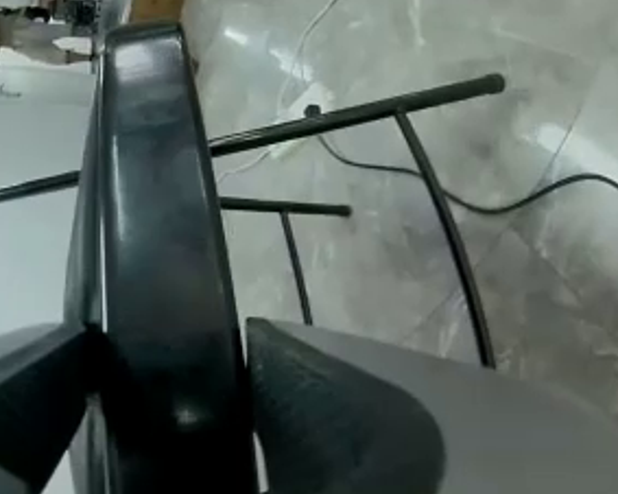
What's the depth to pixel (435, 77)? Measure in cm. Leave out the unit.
53.4
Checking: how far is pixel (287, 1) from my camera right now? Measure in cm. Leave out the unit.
78.2
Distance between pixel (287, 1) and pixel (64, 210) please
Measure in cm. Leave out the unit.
161.3
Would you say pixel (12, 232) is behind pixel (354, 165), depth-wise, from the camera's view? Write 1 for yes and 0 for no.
1
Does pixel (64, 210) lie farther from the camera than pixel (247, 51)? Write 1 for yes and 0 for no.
1
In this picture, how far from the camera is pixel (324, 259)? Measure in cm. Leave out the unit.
78.3
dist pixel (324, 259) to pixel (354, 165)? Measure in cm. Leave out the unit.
21.6
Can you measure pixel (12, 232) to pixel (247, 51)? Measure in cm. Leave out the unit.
147.3
